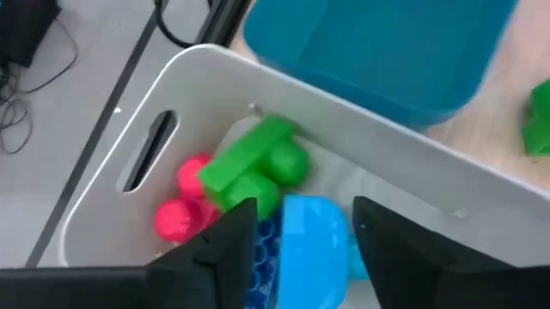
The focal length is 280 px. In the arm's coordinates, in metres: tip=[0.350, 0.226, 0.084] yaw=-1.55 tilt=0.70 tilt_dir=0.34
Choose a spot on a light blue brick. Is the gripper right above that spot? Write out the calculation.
Light blue brick: at (311, 236)
Where the gripper would land: (315, 215)
Offset right in the image ≈ -0.002 m
Offset up in the image ≈ -0.010 m
Image right, in the arm's axes = (cos(yaw), sin(yaw)) = (cos(-1.55), sin(-1.55)) = (0.021, -1.000)
Image up, in the arm's axes = (-sin(yaw), cos(yaw)) = (1.000, 0.021)
Move = offset right × image right + offset up × image up = -0.002 × (0.021, -1.000) + (-0.010) × (1.000, 0.021) = (-0.010, 0.002) m
Target = tip + move = (0.350, 0.226) + (-0.010, 0.002) = (0.340, 0.228) m
Length of the move = √((-0.010)² + 0.002²) = 0.010 m
Lined up (within 0.02 m)? 0.010 < 0.02, so yes
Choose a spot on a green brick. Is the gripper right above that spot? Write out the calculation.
Green brick: at (254, 163)
Where the gripper would land: (315, 215)
Offset right in the image ≈ -0.033 m
Offset up in the image ≈ 0.030 m
Image right, in the arm's axes = (cos(yaw), sin(yaw)) = (cos(-1.55), sin(-1.55)) = (0.021, -1.000)
Image up, in the arm's axes = (-sin(yaw), cos(yaw)) = (1.000, 0.021)
Move = offset right × image right + offset up × image up = -0.033 × (0.021, -1.000) + 0.030 × (1.000, 0.021) = (0.029, 0.034) m
Target = tip + move = (0.350, 0.226) + (0.029, 0.034) = (0.379, 0.260) m
Length of the move = √(0.029² + 0.034²) = 0.045 m
Lined up (within 0.02 m)? 0.045 ≥ 0.02, so no
